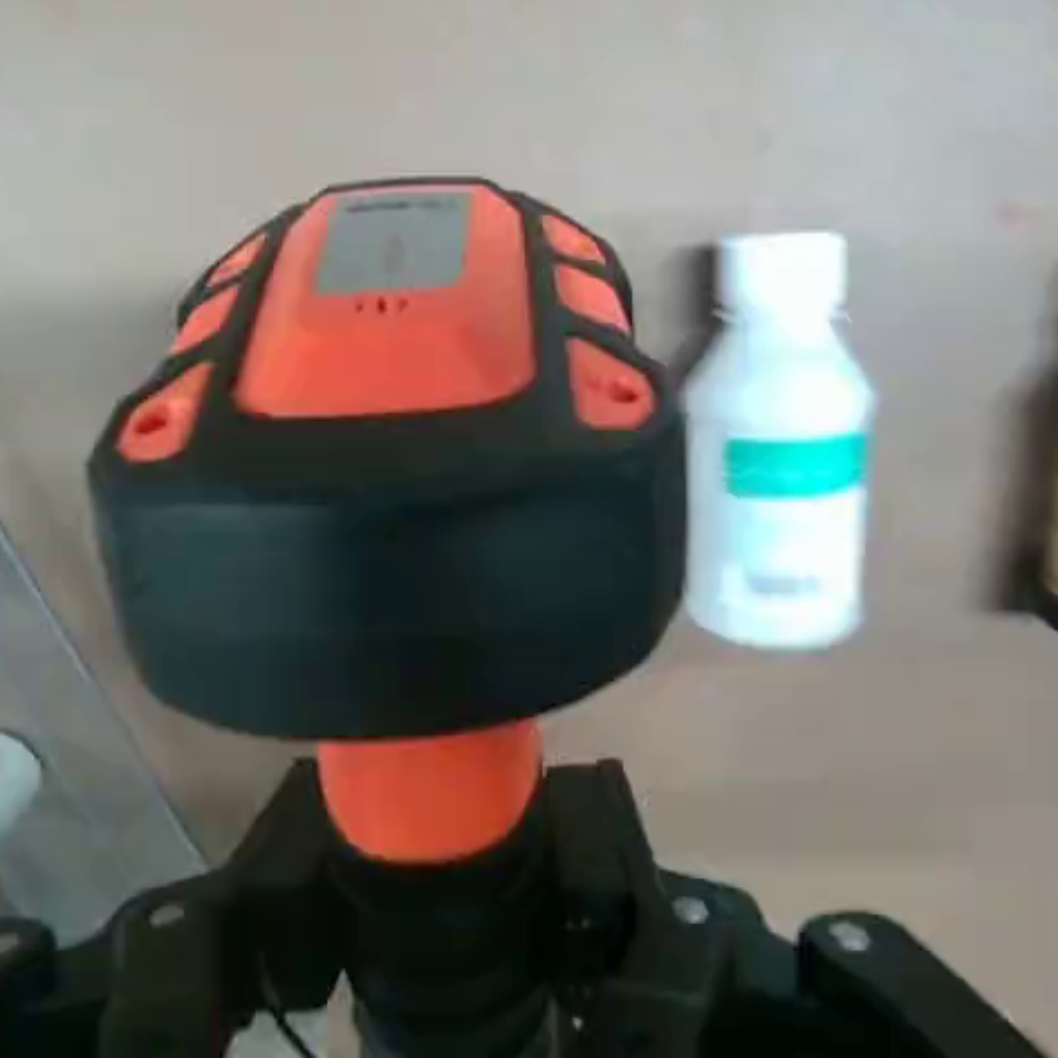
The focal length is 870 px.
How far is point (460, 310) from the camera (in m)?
0.096
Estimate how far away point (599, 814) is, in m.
0.126
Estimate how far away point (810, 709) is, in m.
0.272
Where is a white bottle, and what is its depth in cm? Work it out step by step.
Pixel: (778, 395)
Edge pixels: (778, 236), (778, 646)
Size in pixels = 646 - 236 = 410 px
Physical size ~ 9.8 cm
Distance = focal length * physical size / size in pixels = 870 * 9.8 / 410 = 20.8 cm
